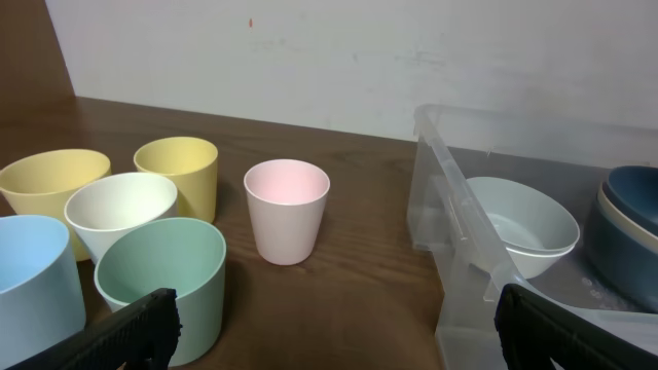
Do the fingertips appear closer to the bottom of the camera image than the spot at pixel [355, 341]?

No.

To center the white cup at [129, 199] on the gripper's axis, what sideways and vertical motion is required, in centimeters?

To line the gripper up with the white cup at [129, 199] in its own frame, it should move 17.8 centimeters to the left and 6.7 centimeters down.

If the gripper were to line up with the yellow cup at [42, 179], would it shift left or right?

I'm going with left.

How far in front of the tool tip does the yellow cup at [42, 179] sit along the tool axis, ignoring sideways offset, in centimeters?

20.3 centimeters from the fingertips.

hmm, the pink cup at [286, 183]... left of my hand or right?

Easy: left.

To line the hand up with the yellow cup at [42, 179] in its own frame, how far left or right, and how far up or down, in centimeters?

The sideways and vertical offset from the gripper's axis to the yellow cup at [42, 179] is 26.5 centimeters to the left and 5.6 centimeters down.

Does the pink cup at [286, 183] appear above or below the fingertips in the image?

In the image, the pink cup at [286, 183] is above the fingertips.

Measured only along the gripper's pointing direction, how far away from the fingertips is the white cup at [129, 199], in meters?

Roughly 0.185 meters.

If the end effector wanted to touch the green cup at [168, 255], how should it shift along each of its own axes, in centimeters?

The fingertips will meet the green cup at [168, 255] after a gripper-frame move of 12.4 centimeters to the left, 8.7 centimeters down and 13.3 centimeters forward.

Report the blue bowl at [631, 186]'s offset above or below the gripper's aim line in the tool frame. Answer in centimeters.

For the arm to point straight at the blue bowl at [631, 186], its up/down shift in the gripper frame is 7.3 centimeters down.

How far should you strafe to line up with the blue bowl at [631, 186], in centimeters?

About 29.8 centimeters to the right, I think.

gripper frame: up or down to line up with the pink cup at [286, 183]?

For pointing at the pink cup at [286, 183], the required vertical shift in gripper coordinates is down.

